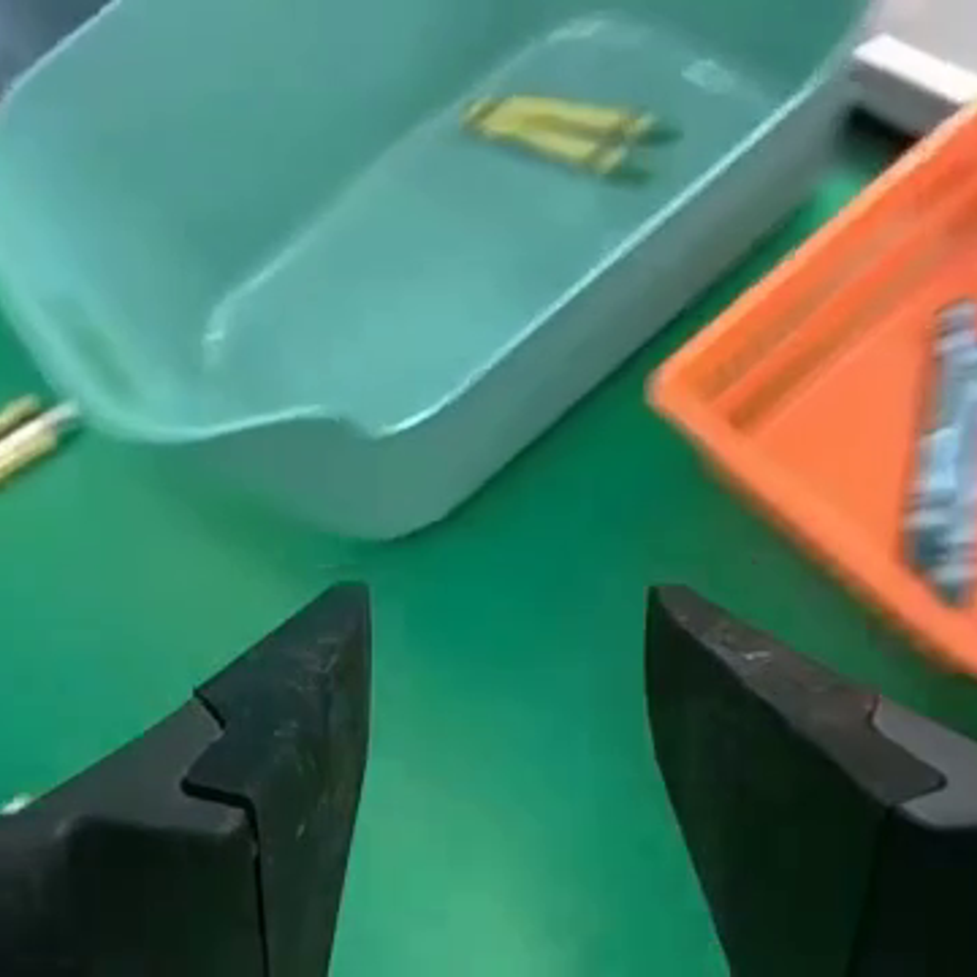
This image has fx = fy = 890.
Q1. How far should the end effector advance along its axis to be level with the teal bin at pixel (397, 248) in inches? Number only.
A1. 11.1

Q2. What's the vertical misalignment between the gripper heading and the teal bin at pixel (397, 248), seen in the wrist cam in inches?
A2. 0.6 up

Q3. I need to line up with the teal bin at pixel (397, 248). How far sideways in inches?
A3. 1.2 to the left

